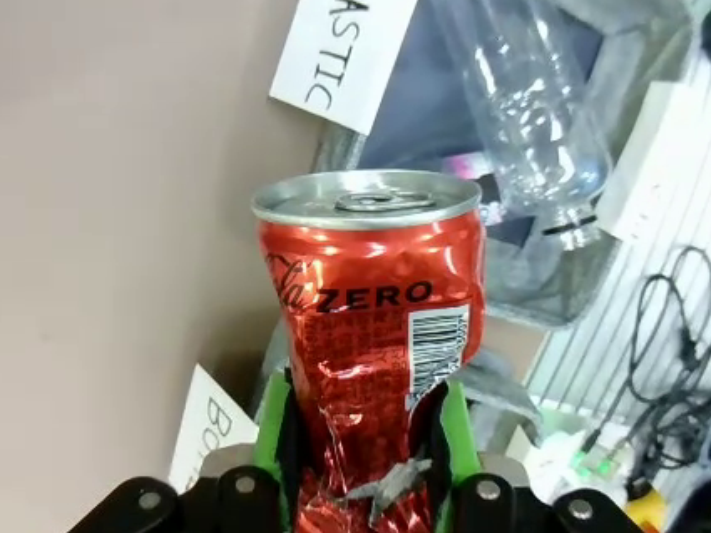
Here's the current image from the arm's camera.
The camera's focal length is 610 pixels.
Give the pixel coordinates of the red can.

(370, 363)

